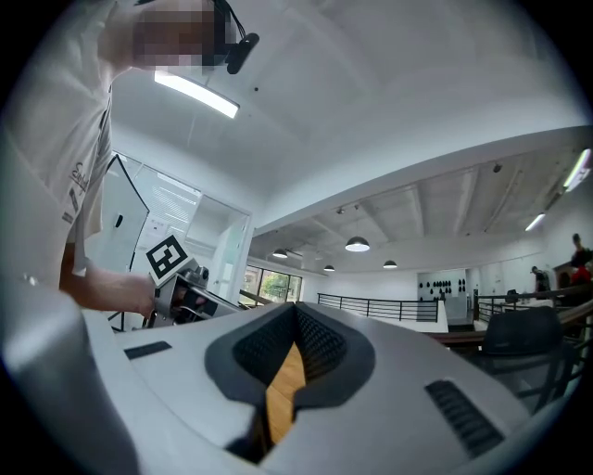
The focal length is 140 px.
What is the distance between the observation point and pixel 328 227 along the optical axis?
5.121 m

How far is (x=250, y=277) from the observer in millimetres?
5633

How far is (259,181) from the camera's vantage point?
285.1 cm

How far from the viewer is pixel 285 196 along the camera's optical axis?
7.408 feet

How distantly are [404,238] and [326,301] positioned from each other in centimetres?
484.4

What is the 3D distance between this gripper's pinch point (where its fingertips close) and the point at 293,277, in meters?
7.331

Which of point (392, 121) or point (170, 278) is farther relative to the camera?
point (392, 121)

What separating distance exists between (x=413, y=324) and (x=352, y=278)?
3.377m

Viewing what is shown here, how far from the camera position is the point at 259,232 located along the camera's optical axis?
2691mm

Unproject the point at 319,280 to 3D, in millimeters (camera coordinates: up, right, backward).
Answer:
(-2623, 1241, -7708)

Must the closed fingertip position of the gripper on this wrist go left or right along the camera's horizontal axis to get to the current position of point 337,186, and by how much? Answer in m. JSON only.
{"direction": "right", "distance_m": 0.435}

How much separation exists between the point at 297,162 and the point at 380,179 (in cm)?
178.4

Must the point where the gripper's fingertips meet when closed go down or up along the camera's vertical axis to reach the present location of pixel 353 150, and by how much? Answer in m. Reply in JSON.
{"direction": "up", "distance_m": 1.057}

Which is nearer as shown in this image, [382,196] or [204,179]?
[204,179]

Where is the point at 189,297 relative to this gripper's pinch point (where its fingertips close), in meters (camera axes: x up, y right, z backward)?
(-0.032, -0.141, -0.047)

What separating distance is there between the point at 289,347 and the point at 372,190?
1.429 m

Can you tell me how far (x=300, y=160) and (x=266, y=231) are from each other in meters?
1.496

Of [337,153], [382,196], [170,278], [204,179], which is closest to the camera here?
[170,278]

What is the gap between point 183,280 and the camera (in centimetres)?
15.5

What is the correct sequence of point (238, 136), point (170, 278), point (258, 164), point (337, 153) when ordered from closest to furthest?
1. point (170, 278)
2. point (337, 153)
3. point (238, 136)
4. point (258, 164)

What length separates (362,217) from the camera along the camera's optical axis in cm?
421.6

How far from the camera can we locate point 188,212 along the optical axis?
1839 mm

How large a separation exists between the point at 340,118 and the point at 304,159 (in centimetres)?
93.3

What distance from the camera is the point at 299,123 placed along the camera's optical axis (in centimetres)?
206.8

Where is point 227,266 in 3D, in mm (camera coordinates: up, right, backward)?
(-602, -1324, -2438)

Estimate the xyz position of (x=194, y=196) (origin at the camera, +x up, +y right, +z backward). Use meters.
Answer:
(0.630, -1.685, -1.925)

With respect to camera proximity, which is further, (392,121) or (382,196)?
(382,196)
